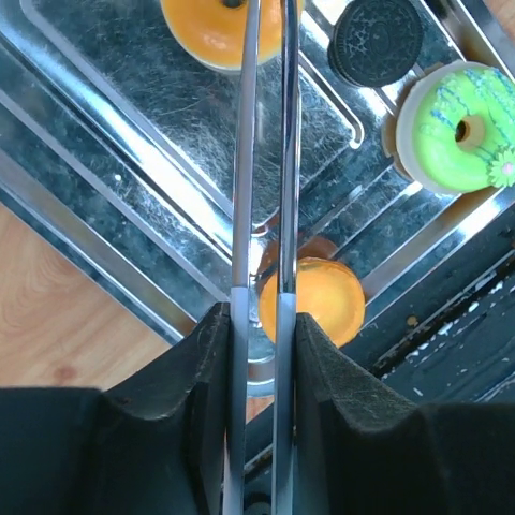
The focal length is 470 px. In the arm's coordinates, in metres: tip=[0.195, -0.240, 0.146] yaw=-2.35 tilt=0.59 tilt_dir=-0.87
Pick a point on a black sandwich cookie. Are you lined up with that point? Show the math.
Black sandwich cookie: pixel (378, 41)
Going straight down, the gripper lands at: (254, 228)
Gap right in the picture ≈ 0.063 m
Gap up in the picture ≈ 0.103 m
Picture right, in the arm's axes = (cos(yaw), sin(yaw)) = (cos(-2.35), sin(-2.35)) = (-0.703, -0.711)
Picture up, in the arm's axes = (-sin(yaw), cos(yaw)) = (0.711, -0.703)
Move = gap right × picture right + gap up × picture up = 0.063 × (-0.703, -0.711) + 0.103 × (0.711, -0.703) = (0.029, -0.117) m
Target = tip + move = (0.195, -0.240) + (0.029, -0.117) = (0.224, -0.357) m
Distance to move = √(0.029² + (-0.117)²) = 0.121 m
Lined up (within 0.02 m)? 0.121 ≥ 0.02, so no
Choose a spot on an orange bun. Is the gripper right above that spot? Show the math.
Orange bun: pixel (323, 295)
Going straight down, the gripper lands at: (254, 228)
Gap right in the picture ≈ 0.040 m
Gap up in the picture ≈ -0.033 m
Picture right, in the arm's axes = (cos(yaw), sin(yaw)) = (cos(-2.35), sin(-2.35)) = (-0.703, -0.711)
Picture up, in the arm's axes = (-sin(yaw), cos(yaw)) = (0.711, -0.703)
Move = gap right × picture right + gap up × picture up = 0.040 × (-0.703, -0.711) + (-0.033) × (0.711, -0.703) = (-0.052, -0.005) m
Target = tip + move = (0.195, -0.240) + (-0.052, -0.005) = (0.143, -0.245) m
Distance to move = √((-0.052)² + (-0.005)²) = 0.052 m
Lined up (within 0.02 m)? 0.052 ≥ 0.02, so no
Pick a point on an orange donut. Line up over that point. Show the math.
Orange donut: pixel (210, 27)
Going straight down, the gripper lands at: (254, 228)
Gap right in the picture ≈ -0.022 m
Gap up in the picture ≈ 0.105 m
Picture right, in the arm's axes = (cos(yaw), sin(yaw)) = (cos(-2.35), sin(-2.35)) = (-0.703, -0.711)
Picture up, in the arm's axes = (-sin(yaw), cos(yaw)) = (0.711, -0.703)
Move = gap right × picture right + gap up × picture up = -0.022 × (-0.703, -0.711) + 0.105 × (0.711, -0.703) = (0.090, -0.058) m
Target = tip + move = (0.195, -0.240) + (0.090, -0.058) = (0.285, -0.298) m
Distance to move = √(0.090² + (-0.058)²) = 0.107 m
Lined up to begin with (within 0.02 m)? 0.107 ≥ 0.02, so no
